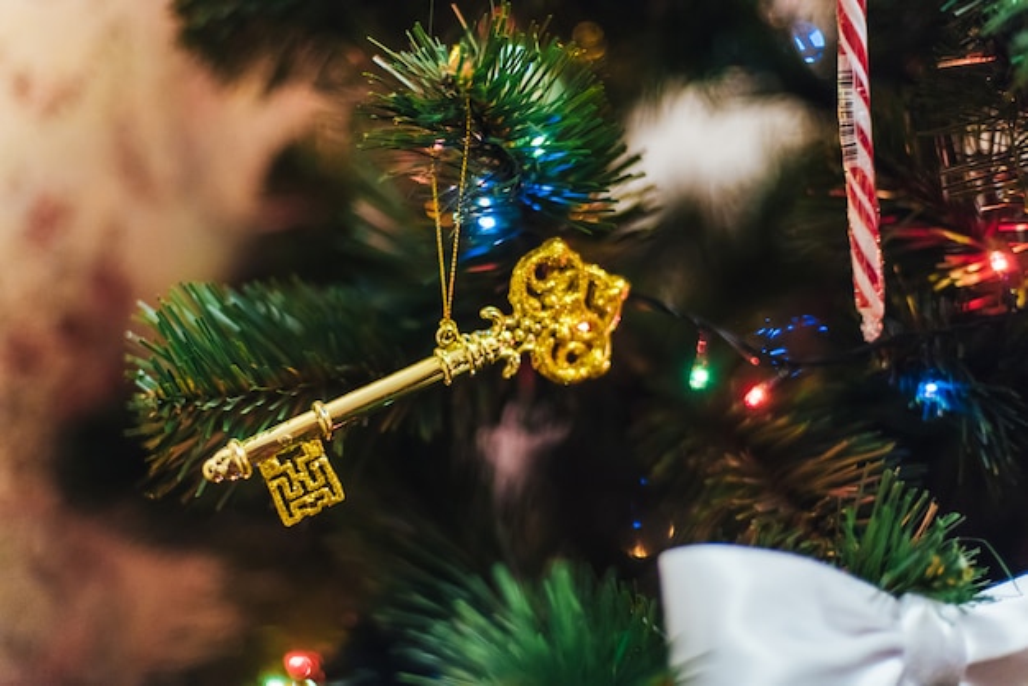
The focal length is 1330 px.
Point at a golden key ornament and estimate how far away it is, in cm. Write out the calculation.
Position in the image: (536, 330)
Edge pixels: (214, 481), (621, 278)
Apparent span = sqrt((621 - 214)**2 + (481 - 278)**2) = 455 px
Real span ~ 13.7 cm
Depth = focal length * real span / apparent span = 1330 * 13.7 / 455 = 40.0 cm
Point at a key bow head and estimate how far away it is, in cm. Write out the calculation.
Position in the image: (565, 312)
Edge pixels: (547, 242), (583, 379)
Apparent span = sqrt((583 - 547)**2 + (379 - 242)**2) = 142 px
Real span ~ 4.3 cm
Depth = focal length * real span / apparent span = 1330 * 4.3 / 142 = 40.3 cm
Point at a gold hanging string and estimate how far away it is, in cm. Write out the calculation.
Position in the image: (449, 279)
Edge pixels: (442, 345), (465, 96)
Apparent span = sqrt((465 - 442)**2 + (345 - 96)**2) = 250 px
Real span ~ 7.3 cm
Depth = focal length * real span / apparent span = 1330 * 7.3 / 250 = 38.8 cm
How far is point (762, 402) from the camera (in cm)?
42.7
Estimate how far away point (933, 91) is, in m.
0.427
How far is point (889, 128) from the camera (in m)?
0.444
